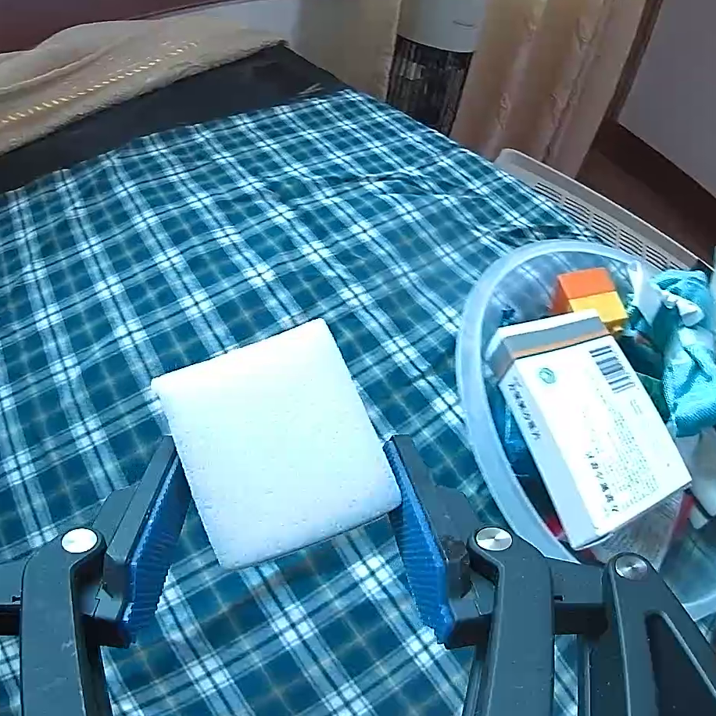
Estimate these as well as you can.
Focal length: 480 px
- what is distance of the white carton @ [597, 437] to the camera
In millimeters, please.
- 163 mm.
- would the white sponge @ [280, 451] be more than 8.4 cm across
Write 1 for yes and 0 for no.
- 0
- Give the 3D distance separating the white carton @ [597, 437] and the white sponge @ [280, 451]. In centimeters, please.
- It comes to 14.0 cm.
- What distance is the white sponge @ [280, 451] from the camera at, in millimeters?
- Somewhere near 105 mm.
